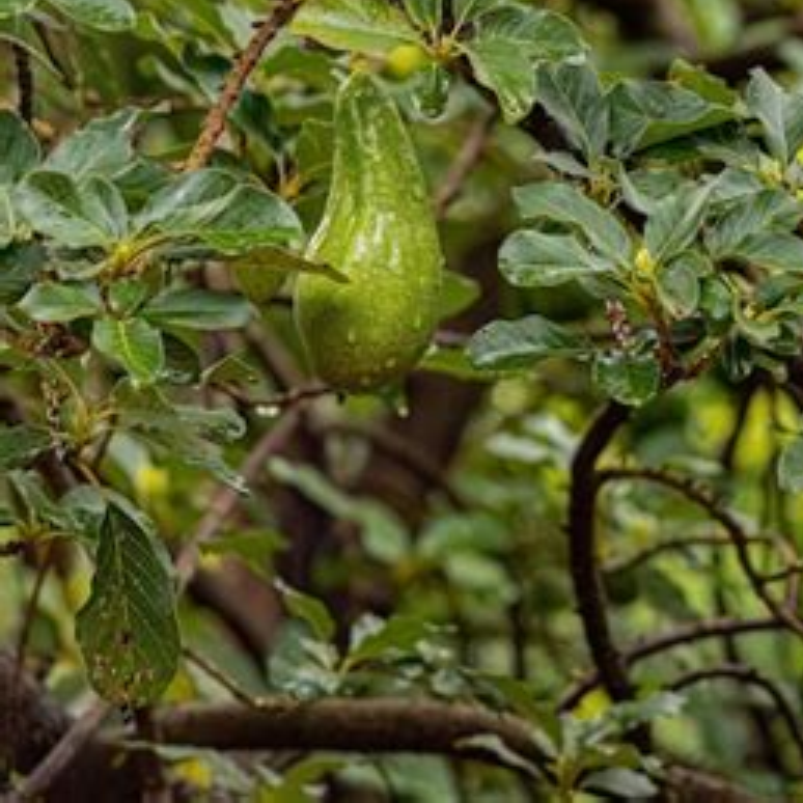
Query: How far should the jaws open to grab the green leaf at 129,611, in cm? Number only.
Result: 5
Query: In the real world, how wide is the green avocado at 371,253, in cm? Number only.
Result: 6
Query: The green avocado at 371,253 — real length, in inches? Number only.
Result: 6
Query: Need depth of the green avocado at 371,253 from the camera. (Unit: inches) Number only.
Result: 66
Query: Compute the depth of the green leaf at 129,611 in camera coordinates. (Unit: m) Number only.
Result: 1.80
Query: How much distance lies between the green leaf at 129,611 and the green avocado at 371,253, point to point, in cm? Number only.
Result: 25
